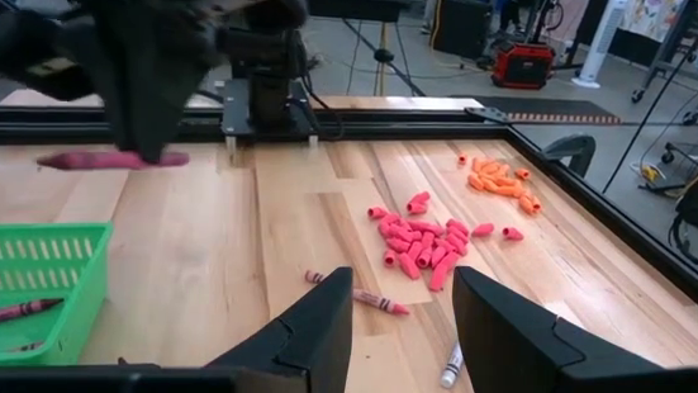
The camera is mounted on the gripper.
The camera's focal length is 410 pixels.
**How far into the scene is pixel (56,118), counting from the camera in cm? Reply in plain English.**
Somewhere near 53.4cm.

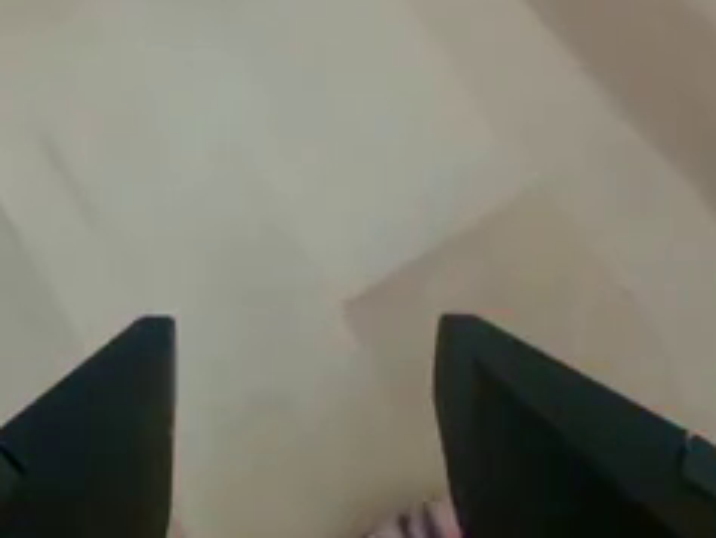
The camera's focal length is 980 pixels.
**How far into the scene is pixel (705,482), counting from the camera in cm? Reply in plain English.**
Somewhere near 7.3cm.

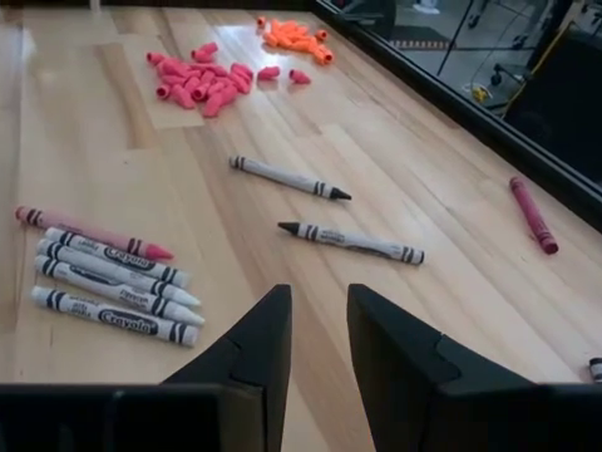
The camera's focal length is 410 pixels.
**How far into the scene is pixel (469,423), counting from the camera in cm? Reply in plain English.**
Somewhere near 5.3cm.

